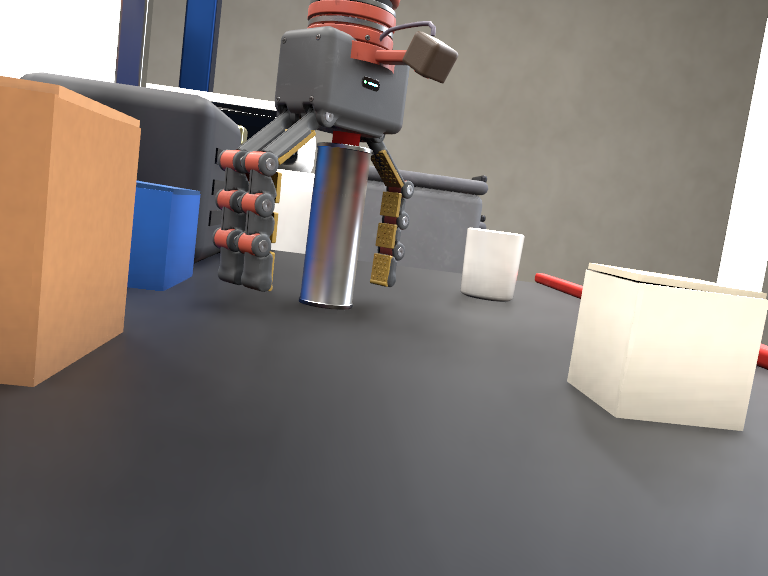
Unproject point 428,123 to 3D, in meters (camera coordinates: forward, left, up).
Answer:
(6.752, -0.457, 1.688)

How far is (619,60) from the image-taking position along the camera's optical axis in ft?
22.408

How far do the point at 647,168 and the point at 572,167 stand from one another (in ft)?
2.689

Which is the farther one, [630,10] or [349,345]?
[630,10]

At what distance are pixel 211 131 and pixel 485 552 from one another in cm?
53.1

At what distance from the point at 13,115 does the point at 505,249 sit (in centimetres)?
51.1

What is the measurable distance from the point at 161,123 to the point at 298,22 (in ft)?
21.207

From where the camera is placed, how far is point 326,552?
0.478ft

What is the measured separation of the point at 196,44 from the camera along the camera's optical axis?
346.9 centimetres

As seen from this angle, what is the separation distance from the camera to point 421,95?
6.711 metres

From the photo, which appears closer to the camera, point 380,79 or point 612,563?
point 612,563

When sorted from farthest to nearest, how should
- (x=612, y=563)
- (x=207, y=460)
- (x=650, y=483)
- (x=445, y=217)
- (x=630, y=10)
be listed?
1. (x=630, y=10)
2. (x=445, y=217)
3. (x=650, y=483)
4. (x=207, y=460)
5. (x=612, y=563)

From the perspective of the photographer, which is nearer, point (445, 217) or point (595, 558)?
point (595, 558)

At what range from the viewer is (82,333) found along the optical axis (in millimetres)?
270

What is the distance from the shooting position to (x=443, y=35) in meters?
6.654

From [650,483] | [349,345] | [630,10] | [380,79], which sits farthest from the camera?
[630,10]

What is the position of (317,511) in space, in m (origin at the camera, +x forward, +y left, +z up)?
(0.165, 0.017, -0.056)

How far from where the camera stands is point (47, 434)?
19.0 centimetres

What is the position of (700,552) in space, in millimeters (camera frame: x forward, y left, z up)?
(170, -82, -68)

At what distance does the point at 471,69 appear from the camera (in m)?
6.719

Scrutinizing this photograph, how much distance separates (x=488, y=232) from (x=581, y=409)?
1.262ft

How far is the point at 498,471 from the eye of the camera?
20.8cm

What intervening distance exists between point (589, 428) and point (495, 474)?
0.263 ft
